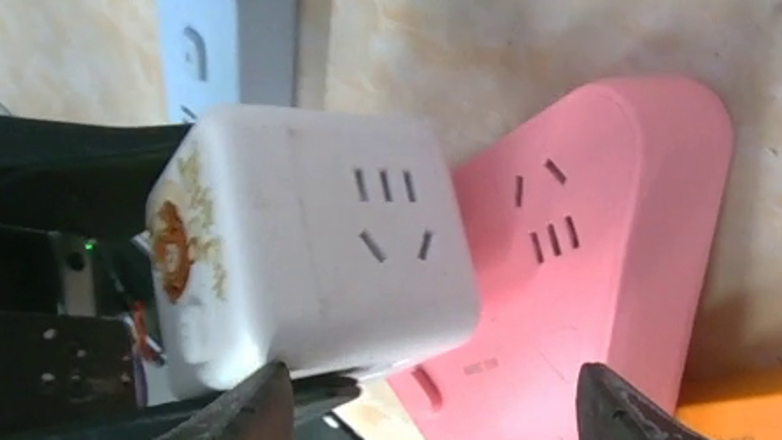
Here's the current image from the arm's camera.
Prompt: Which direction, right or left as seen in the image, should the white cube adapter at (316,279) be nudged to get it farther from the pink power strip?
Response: Left.

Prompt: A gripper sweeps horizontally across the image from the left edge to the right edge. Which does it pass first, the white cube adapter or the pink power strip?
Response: The white cube adapter.

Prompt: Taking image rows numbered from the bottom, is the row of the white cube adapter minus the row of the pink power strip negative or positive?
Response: Negative.

